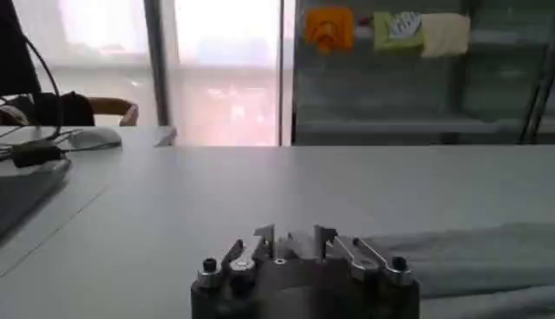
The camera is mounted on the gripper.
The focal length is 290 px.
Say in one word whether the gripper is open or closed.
Open

Need the farther of the point at column 468, row 255 and the spot at pixel column 519, row 201 from the camera.
The spot at pixel column 519, row 201.

If you stretched a string from the spot at pixel column 519, row 201 straight to the point at column 468, row 255, how long would it be in mm?
Around 200 millimeters.

Is it the spot at pixel column 164, row 42 or the spot at pixel column 517, row 55 that's closer to the camera?
The spot at pixel column 517, row 55.

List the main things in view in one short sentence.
A pale table with grey fabric on it, a computer mouse, a dark monitor edge, a chair, a gripper, and colourful cloths hanging in the background are in view.

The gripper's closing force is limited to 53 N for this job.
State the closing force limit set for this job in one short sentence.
The closing force limit is 53 N.

Determine whether the spot at pixel column 24, row 142 is positioned farther from the camera than the spot at pixel column 408, row 120. Answer yes or no.
No.

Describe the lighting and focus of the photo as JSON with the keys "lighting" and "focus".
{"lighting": "bright, overexposed windows behind a dimmer room", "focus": "slightly soft"}

